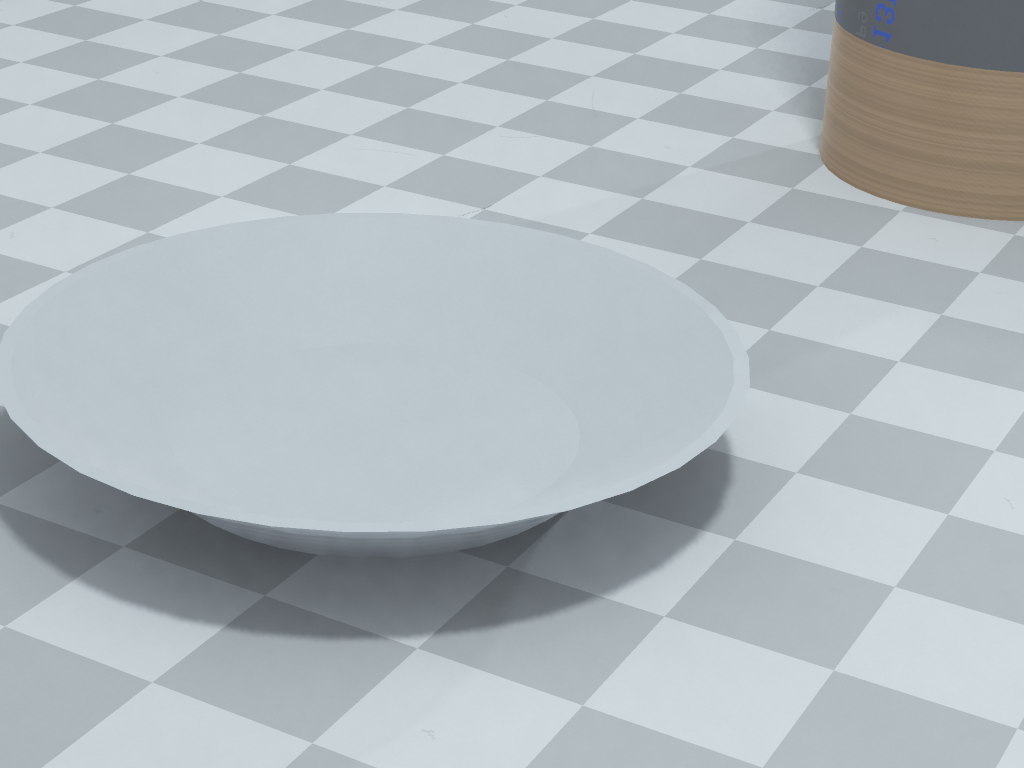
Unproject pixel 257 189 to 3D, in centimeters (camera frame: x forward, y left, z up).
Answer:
(51.3, 6.7, 5.1)

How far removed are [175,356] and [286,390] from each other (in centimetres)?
2.4

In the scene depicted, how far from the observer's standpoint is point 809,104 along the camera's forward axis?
59.7 centimetres

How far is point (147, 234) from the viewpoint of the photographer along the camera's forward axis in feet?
1.581

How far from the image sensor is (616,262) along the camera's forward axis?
16.50 inches

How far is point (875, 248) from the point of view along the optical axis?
1.610ft

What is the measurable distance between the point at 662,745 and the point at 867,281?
199 millimetres

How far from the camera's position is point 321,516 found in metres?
0.351

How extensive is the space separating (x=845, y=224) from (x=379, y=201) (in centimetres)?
12.1

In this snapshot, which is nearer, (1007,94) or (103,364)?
(103,364)

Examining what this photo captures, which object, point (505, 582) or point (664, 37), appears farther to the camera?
point (664, 37)

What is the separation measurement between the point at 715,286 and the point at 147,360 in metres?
0.142

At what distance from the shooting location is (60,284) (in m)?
0.397

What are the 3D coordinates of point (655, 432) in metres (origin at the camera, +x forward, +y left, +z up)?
(0.365, -0.027, -0.009)

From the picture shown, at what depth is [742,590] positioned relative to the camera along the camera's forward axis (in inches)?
13.44

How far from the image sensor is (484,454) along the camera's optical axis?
375 mm

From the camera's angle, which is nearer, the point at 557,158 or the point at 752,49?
the point at 557,158
